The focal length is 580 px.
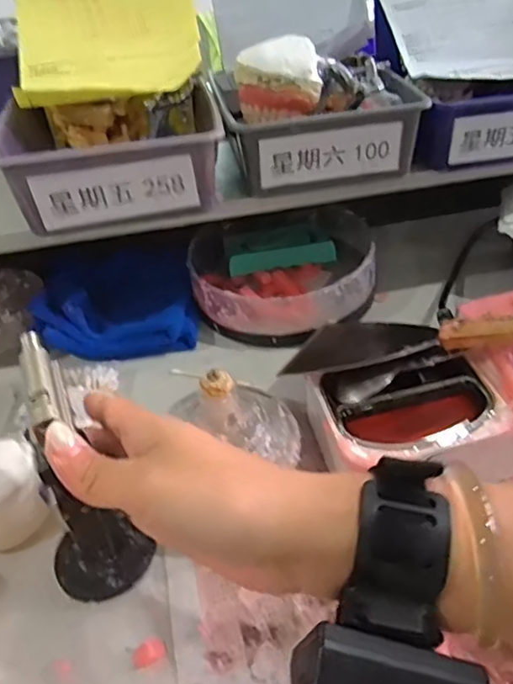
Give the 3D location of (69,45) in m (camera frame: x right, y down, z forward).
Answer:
(-0.161, -0.254, 0.480)

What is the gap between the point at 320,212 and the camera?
0.622m

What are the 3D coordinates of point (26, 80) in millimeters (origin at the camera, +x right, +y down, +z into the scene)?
(-185, -211, 455)

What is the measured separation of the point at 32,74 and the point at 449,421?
0.419m

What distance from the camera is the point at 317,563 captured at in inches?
9.60

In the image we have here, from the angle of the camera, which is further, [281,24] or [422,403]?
[281,24]

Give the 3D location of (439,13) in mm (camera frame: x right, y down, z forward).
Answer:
(175, -313, 512)

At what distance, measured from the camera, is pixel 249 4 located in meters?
0.521

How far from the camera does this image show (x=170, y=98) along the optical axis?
489 millimetres

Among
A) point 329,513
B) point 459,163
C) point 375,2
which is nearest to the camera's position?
point 329,513

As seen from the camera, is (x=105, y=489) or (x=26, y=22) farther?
(x=26, y=22)

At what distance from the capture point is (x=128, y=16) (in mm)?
493

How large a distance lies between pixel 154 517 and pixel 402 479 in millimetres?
101

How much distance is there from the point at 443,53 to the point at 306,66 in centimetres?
16.9

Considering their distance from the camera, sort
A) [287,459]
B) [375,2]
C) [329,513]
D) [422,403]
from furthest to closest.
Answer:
[375,2], [422,403], [287,459], [329,513]

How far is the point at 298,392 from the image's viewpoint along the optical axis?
0.473 m

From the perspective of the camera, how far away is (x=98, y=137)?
1.607 feet

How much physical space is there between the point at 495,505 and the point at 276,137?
0.295 meters

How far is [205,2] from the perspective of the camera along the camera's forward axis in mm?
511

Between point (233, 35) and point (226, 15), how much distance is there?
0.020m

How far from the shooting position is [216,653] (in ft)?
1.121

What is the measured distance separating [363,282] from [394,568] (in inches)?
12.69

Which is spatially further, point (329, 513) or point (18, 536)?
point (18, 536)
